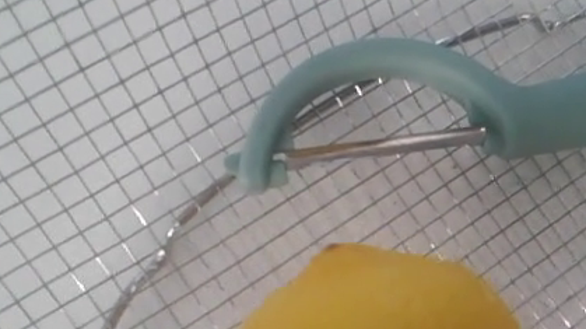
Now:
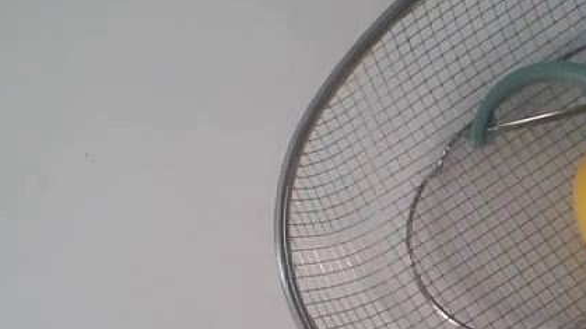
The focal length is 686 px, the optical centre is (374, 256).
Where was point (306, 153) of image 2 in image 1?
out of view
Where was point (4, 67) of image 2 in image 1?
out of view
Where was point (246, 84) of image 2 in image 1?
out of view
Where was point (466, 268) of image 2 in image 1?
out of view
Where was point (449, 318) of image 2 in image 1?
out of view
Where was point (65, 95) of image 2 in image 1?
out of view
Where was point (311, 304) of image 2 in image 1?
out of view
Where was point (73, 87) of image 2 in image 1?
out of view
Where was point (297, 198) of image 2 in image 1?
out of view
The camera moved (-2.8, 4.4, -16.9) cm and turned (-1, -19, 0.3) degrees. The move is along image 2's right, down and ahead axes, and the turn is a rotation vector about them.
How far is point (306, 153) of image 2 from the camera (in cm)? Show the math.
Match in image 1: out of view, so can't triangulate
Depth ≈ 30.4 cm
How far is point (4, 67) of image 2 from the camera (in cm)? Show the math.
Match in image 1: out of view, so can't triangulate
Depth ≈ 39.6 cm
